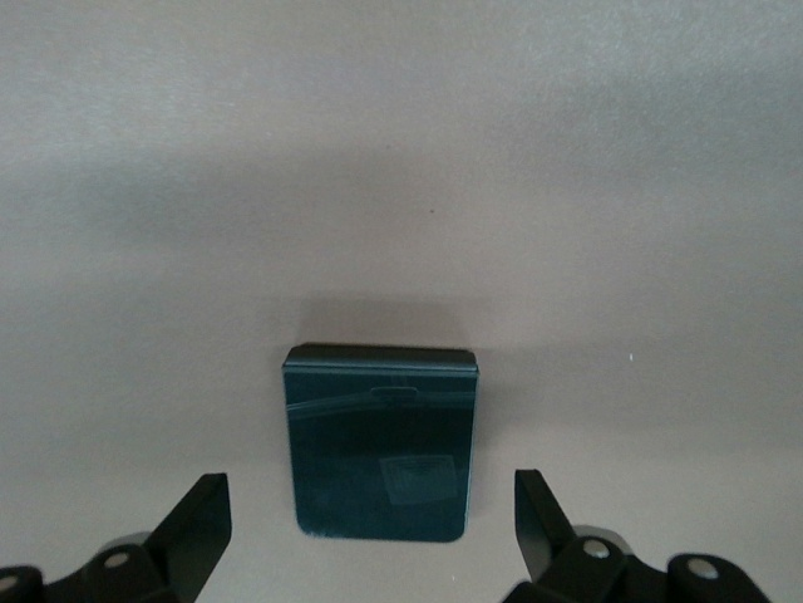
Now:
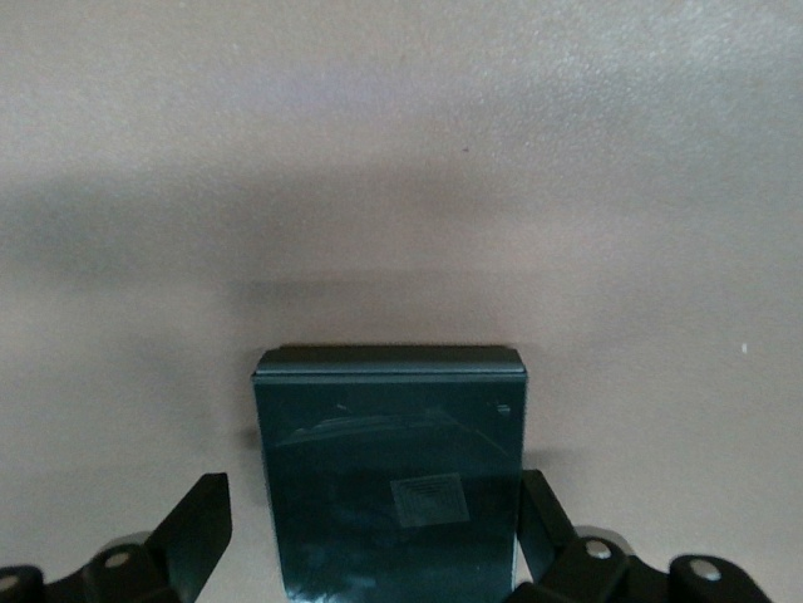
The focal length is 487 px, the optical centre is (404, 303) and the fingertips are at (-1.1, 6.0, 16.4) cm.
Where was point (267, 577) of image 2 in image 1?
[279, 518]
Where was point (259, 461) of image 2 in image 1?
[283, 429]
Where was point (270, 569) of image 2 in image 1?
[284, 510]
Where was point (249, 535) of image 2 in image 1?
[265, 486]
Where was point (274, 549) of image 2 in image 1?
[290, 493]
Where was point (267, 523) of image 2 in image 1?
[282, 476]
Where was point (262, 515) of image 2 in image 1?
[279, 470]
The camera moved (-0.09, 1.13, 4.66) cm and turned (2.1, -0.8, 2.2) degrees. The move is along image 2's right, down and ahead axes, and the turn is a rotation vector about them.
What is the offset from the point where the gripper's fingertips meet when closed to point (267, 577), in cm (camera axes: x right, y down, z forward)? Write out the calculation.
Same point in image 1: (279, 518)
Lens distortion: small
With the camera's turn undone = (279, 518) rotated by (-2.1, 0.8, -2.2) degrees = (293, 544)
Parallax in y = 544 − 577 = -33 px
Pixels from centre = 544 − 303 = 241 px
Depth = (focal length × move down − pixels from centre × move ahead) ÷ parallax = (487 × 1.13 − 241 × 4.66) ÷ (-33) = (550.31 − 1123.06) ÷ (-33) = -572.75 ÷ (-33) = 17.4 cm
Right of the camera = (x − centre x) × depth ÷ focal length = (267 − 404) × 17.4 ÷ 487 = -4.9 cm
Down from the camera = (y − centre y) × depth ÷ focal length = (577 − 303) × 17.4 ÷ 487 = 9.8 cm
From the fingertips = (right, down, depth) − fingertips = (-4.9, 9.8, 17.4) − (-1.1, 6.0, 16.4) = (-3.8, 3.8, 1.0) cm
Between the fingers? no
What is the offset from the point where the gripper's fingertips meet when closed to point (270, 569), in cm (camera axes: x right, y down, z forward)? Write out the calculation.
Same point in image 1: (284, 510)
Lens distortion: small
With the camera's turn undone = (284, 510) rotated by (-2.1, 0.8, -2.2) degrees = (298, 535)
Parallax in y = 535 − 569 = -34 px
Pixels from centre = 535 − 303 = 232 px
Depth = (focal length × move down − pixels from centre × move ahead) ÷ parallax = (487 × 1.13 − 232 × 4.66) ÷ (-34) = (550.31 − 1081.12) ÷ (-34) = -530.81 ÷ (-34) = 15.6 cm
Right of the camera = (x − centre x) × depth ÷ focal length = (270 − 404) × 15.6 ÷ 487 = -4.3 cm
Down from the camera = (y − centre y) × depth ÷ focal length = (569 − 303) × 15.6 ÷ 487 = 8.5 cm
From the fingertips = (right, down, depth) − fingertips = (-4.3, 8.5, 15.6) − (-1.1, 6.0, 16.4) = (-3.2, 2.5, -0.8) cm
Between the fingers? no
